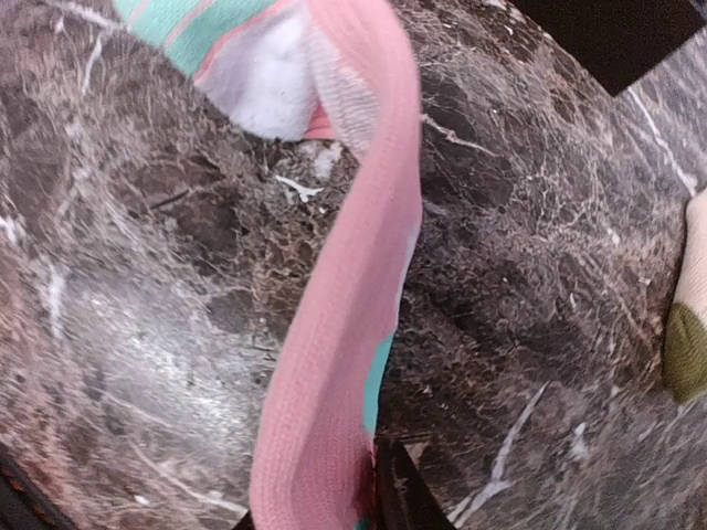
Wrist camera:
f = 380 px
Find the distance between the surface at <574, 246> and the camera. In centimetres, please. A rough figure will do.
Its depth is about 14 cm.
What is the depth value of the surface at <428, 72>, in centimetres? A rough figure will do.
15 cm, roughly.
From the surface at <530, 205>, how far is the surface at <569, 282>, in centimetres? A rough figure will do.
Around 4 cm, point to point.
Camera-to-surface at <199, 433> range, in centimetres? A rough figure will do.
12 cm, roughly.
Work out how far the surface at <573, 127> is from the camera's viewpoint. In centimetres, please. A rough figure will do.
It's about 15 cm away.
What's the depth to the surface at <189, 325>, in centimetres? A rough figure will do.
Roughly 13 cm from the viewpoint.
Based on this photo, what's the distance between the surface at <428, 72> and the surface at <199, 433>, in centimetres? A rough figure will do.
It's about 17 cm.
The surface at <530, 205> — depth, in centimetres? A rough figure will do.
14 cm, roughly.
